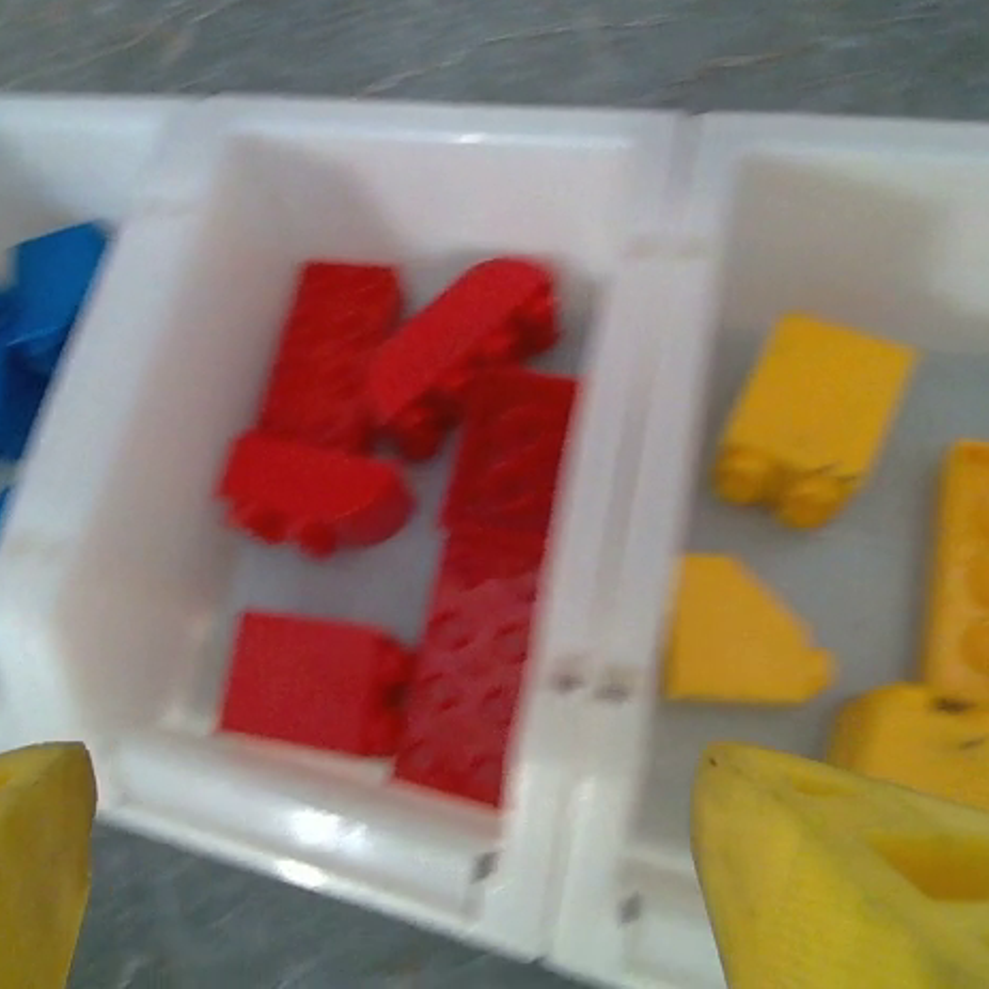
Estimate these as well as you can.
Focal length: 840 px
[request] Does a band rising from the image's bottom edge touch the yellow-orange lego located at (817, 406) before it touches the square yellow-orange brick located at (960, 752)?
[reply] no
[request] Measuring the gap starting at the yellow-orange lego located at (817, 406) and ending at the gripper, which direction would the ruler point, from the camera's view, left or right?
[reply] left
